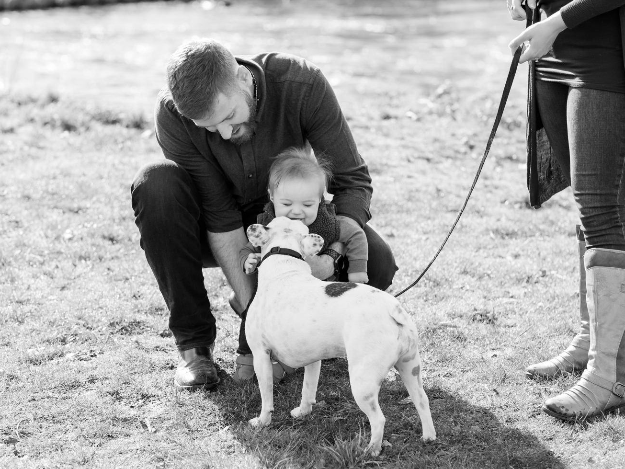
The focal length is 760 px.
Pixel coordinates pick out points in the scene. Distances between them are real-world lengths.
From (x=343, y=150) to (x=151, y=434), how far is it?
5.48 feet

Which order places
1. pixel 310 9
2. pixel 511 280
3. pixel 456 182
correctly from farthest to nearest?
1. pixel 310 9
2. pixel 456 182
3. pixel 511 280

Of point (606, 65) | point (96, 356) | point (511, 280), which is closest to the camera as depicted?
point (606, 65)

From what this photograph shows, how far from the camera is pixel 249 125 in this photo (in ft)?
12.1

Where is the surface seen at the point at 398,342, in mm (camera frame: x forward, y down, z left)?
(2899, 414, -330)

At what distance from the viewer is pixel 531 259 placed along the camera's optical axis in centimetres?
560

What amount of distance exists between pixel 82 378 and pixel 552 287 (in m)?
3.05

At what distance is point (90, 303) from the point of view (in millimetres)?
4723

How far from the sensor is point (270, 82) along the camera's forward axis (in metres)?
3.81

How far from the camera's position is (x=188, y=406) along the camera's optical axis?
3584 millimetres

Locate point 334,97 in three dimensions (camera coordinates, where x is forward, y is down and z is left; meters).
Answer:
(3.93, -0.71, -0.11)

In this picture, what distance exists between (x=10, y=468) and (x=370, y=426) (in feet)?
4.77

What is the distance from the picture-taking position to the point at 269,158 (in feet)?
12.6

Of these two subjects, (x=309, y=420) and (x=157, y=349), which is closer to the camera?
(x=309, y=420)

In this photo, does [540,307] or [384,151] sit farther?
[384,151]

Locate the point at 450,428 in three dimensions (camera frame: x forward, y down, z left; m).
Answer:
(3.32, 0.85, -0.61)

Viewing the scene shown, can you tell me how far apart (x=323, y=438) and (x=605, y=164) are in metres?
1.69

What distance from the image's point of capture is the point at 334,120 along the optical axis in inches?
152

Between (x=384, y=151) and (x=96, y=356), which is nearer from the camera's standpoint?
(x=96, y=356)

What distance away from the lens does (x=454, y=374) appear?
12.7 ft

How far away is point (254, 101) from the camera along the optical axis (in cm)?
367

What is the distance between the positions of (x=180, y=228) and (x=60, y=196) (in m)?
3.44

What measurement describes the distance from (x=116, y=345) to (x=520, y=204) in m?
4.13
